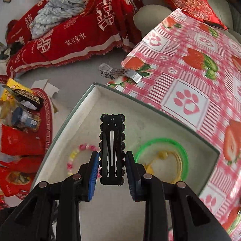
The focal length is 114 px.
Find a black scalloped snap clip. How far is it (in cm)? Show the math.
Pixel: (112, 148)
Opposite edges: (111, 185), (112, 114)
Span in the image = √((112 − 111)² + (185 − 114)²) = 71 px
Physical span ≈ 8.0 cm
Distance from the camera = focal length × physical span / span in the image = 114 × 8.0 / 71 = 12.8 cm
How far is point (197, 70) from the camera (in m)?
0.15
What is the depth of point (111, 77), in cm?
21.3
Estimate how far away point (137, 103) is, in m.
0.14
